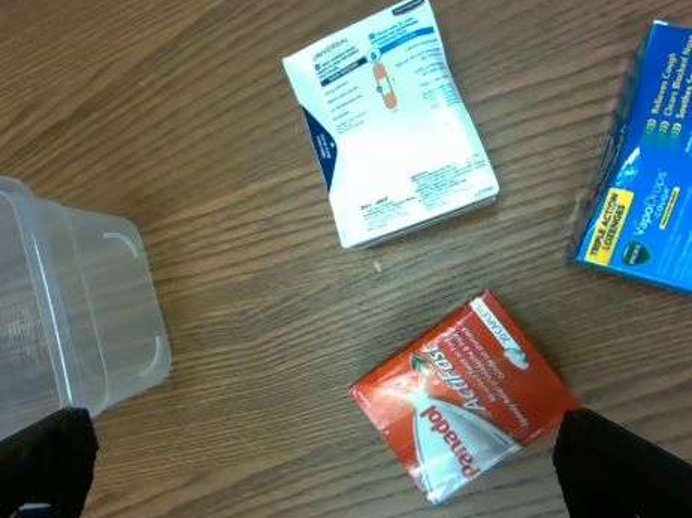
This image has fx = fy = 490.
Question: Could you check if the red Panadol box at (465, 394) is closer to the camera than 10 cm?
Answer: no

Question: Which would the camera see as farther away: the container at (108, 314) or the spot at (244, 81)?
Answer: The spot at (244, 81) is deeper.

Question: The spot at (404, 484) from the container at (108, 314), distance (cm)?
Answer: Estimated: 18.7 cm.

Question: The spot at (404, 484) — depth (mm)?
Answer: Depth: 275 mm.

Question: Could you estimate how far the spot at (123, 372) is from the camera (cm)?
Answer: The spot at (123, 372) sits about 24.6 cm away.

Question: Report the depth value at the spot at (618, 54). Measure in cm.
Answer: Depth: 25.3 cm.

